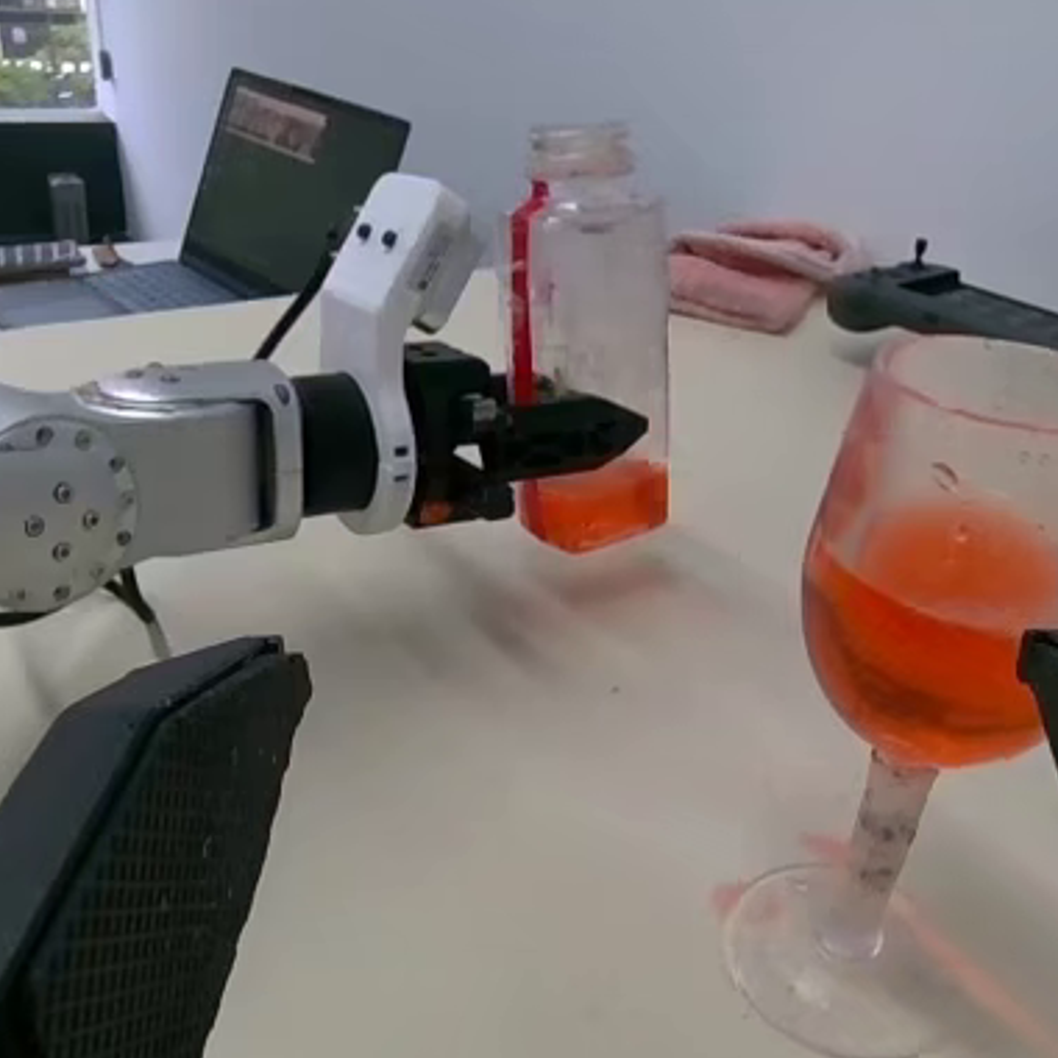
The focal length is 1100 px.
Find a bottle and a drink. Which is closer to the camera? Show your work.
Bottle: at (588, 235), depth ≈ 38.8 cm
Drink: at (914, 625), depth ≈ 22.7 cm
Compare the depths: 22.7 < 38.8
Closer to the camera: drink
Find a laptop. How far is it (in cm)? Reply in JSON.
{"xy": [296, 157], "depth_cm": 101.2}
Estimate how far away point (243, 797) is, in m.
0.090
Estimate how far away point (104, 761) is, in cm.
7.3
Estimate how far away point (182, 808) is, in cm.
7.7
